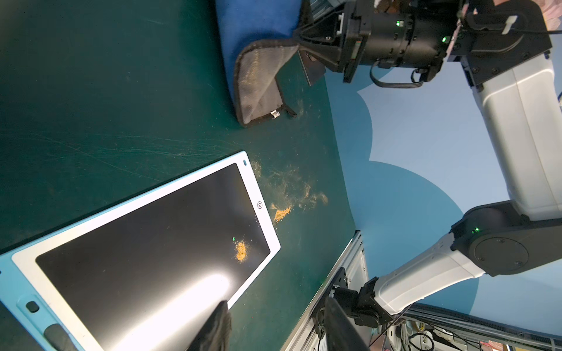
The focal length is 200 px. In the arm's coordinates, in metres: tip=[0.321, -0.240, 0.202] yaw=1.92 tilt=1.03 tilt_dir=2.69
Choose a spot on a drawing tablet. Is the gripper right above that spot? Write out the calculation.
Drawing tablet: pixel (152, 243)
Spot straight below the gripper: (146, 257)
Offset right in the image: about 0.005 m
Offset up in the image: about 0.013 m
Image right, in the arm's axes = (cos(yaw), sin(yaw)) = (cos(1.92), sin(1.92)) = (-0.342, 0.940)
Image up, in the arm's axes = (-sin(yaw), cos(yaw)) = (-0.940, -0.342)
Move = offset right * image right + offset up * image up = 0.005 * (-0.342, 0.940) + 0.013 * (-0.940, -0.342) = (-0.014, 0.000) m
New position = tip + move = (0.321, -0.240) + (-0.014, 0.000) = (0.307, -0.240) m
Length of the move = sqrt((-0.014)^2 + 0.000^2) = 0.014 m
Lined up (within 0.02 m)? 0.014 < 0.02, so yes
